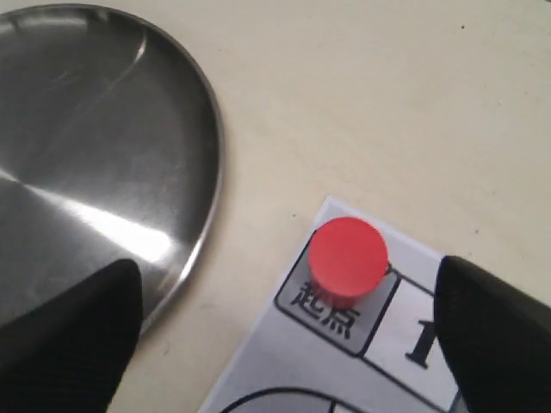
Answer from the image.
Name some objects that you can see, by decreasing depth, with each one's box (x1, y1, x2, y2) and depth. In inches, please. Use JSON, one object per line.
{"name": "round metal plate", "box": [0, 5, 223, 325], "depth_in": 10.8}
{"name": "white paper game board", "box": [200, 198, 467, 413], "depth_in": 8.5}

